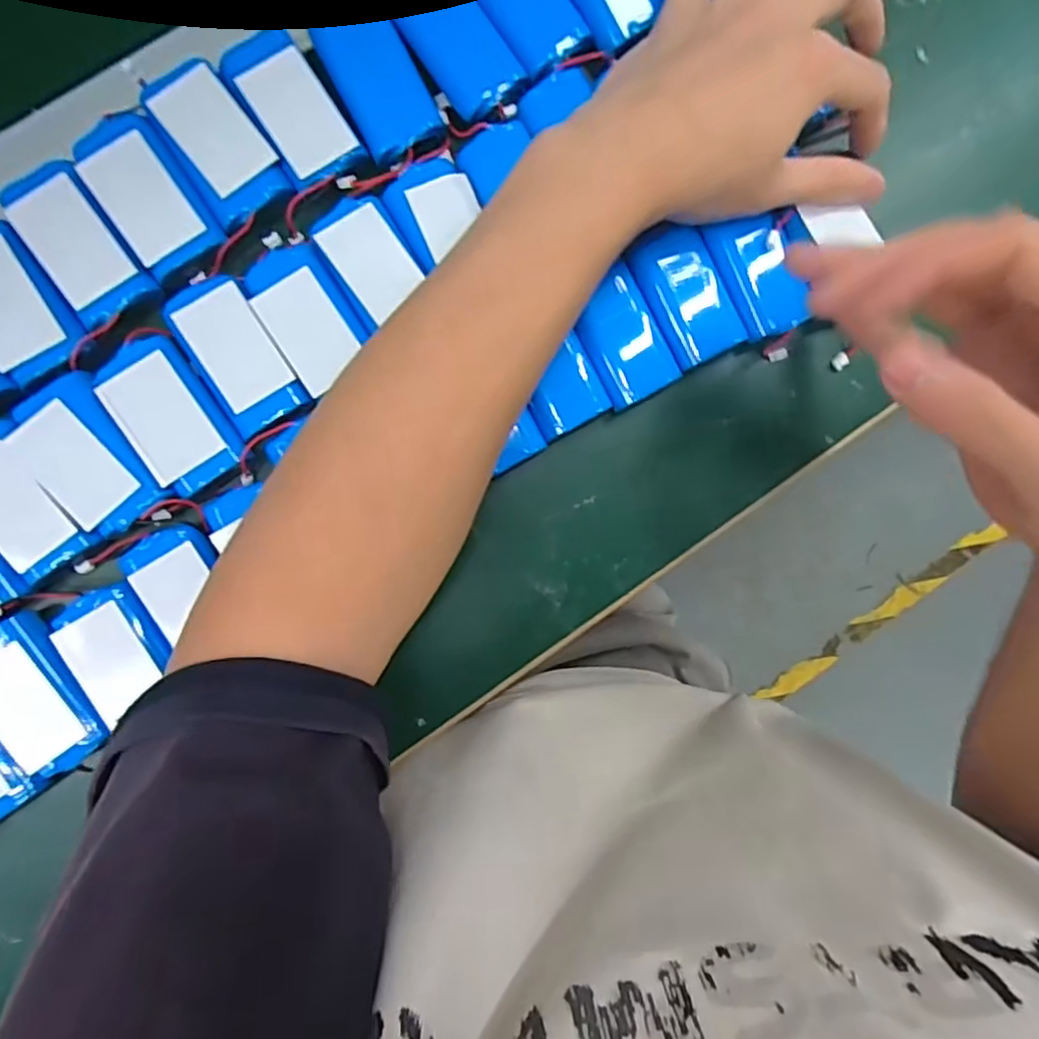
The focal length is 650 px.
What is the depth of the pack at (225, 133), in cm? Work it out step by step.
Endpoints: (170, 72), (261, 207)
Actual size ≈ 7.0 cm
Size in the image = √((261 - 170)² + (207 - 72)²) = 163 px
Distance from the camera = focal length · actual size / size in the image = 650 · 7.0 / 163 = 27.9 cm
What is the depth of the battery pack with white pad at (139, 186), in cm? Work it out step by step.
Endpoints: (98, 124), (191, 260)
Actual size ≈ 7.1 cm
Size in the image = √((191 - 98)² + (260 - 124)²) = 165 px
Distance from the camera = focal length · actual size / size in the image = 650 · 7.1 / 165 = 28.0 cm
